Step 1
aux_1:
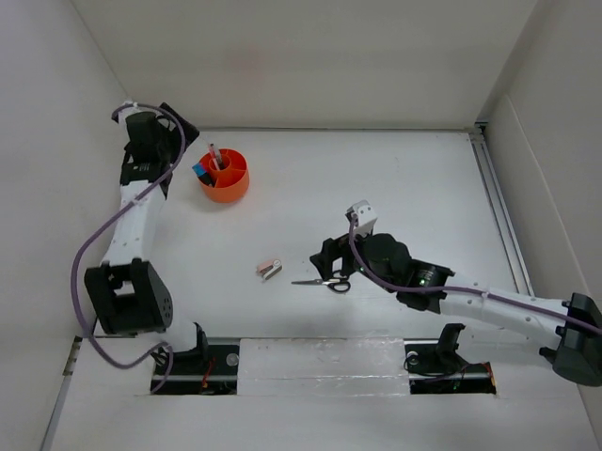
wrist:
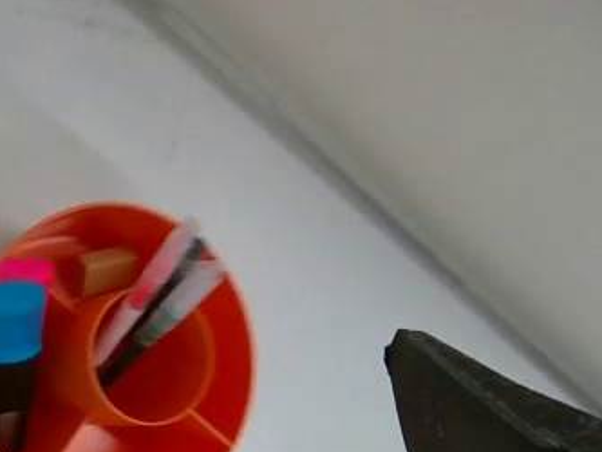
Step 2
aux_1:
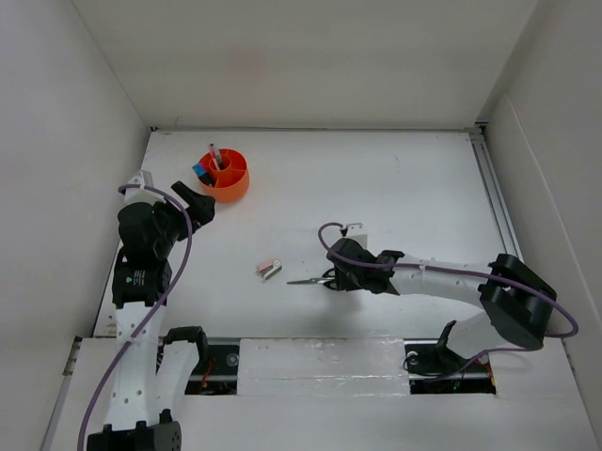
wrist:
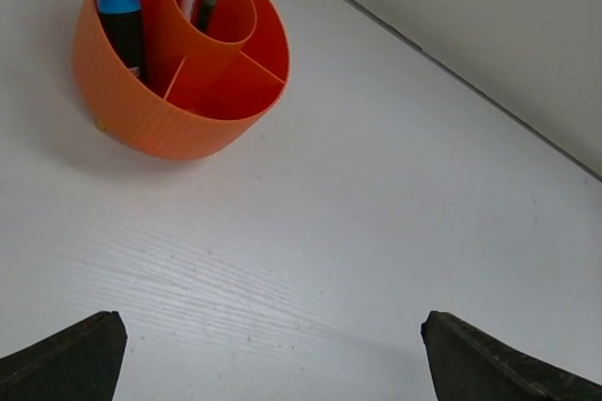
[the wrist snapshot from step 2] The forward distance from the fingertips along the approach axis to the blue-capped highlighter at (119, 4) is 0.24 meters.
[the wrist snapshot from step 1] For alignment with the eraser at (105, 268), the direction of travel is left.
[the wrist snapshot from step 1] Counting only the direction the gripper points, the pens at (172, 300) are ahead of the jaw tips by 0.10 meters.
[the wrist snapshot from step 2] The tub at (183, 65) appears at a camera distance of 0.34 meters.
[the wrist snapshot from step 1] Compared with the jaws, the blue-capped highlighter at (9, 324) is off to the left.
